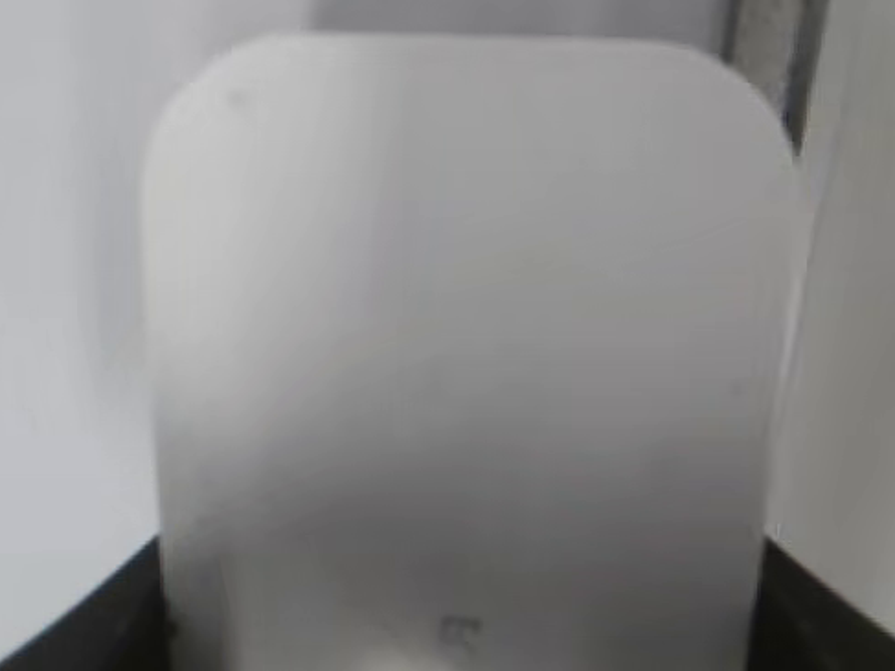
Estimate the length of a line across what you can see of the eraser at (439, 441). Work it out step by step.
Actual size: about 5.9 cm
Opposite edges: (157, 441), (767, 441)
Apparent size = 767 - 157 = 610 px
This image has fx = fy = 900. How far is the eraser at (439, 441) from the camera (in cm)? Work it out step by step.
Depth = focal length * actual size / apparent size = 900 * 5.9 / 610 = 8.7 cm
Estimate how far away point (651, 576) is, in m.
0.09
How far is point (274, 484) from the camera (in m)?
0.09
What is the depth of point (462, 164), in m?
0.08
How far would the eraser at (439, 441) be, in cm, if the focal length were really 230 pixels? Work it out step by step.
Depth = focal length * actual size / apparent size = 230 * 5.9 / 610 = 2.2 cm
